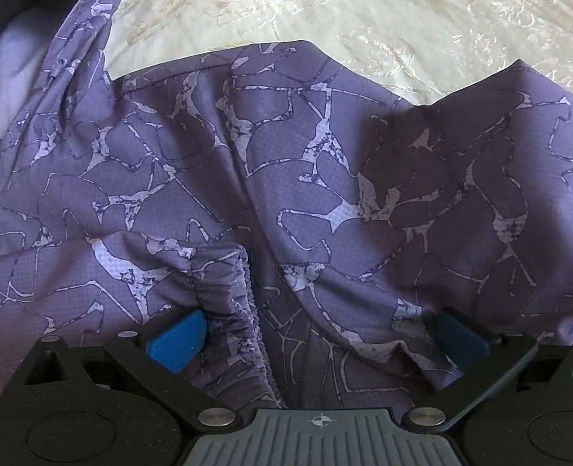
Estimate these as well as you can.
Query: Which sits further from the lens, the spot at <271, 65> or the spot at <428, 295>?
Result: the spot at <271, 65>
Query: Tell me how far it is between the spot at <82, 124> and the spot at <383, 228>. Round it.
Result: 17 cm
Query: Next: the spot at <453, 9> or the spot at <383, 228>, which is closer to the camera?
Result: the spot at <383, 228>
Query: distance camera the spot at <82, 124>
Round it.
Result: 17 cm
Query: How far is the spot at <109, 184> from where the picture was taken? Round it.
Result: 16 cm
